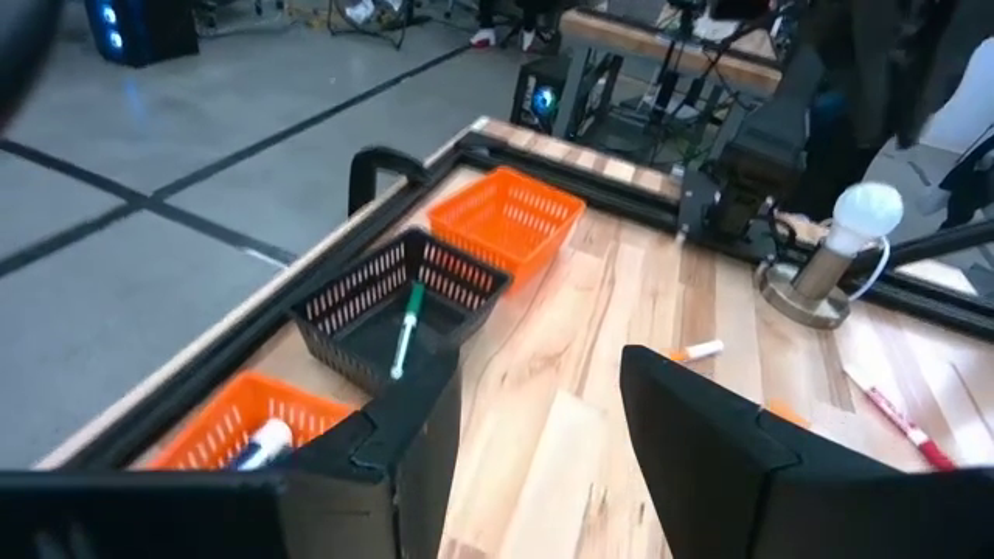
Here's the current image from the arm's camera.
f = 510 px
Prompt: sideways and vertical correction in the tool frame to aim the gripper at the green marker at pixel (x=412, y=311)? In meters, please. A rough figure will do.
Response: Go 0.09m to the left and 0.12m down.

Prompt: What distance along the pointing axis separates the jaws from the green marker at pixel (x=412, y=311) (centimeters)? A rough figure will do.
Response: Roughly 31cm ahead of the tips.

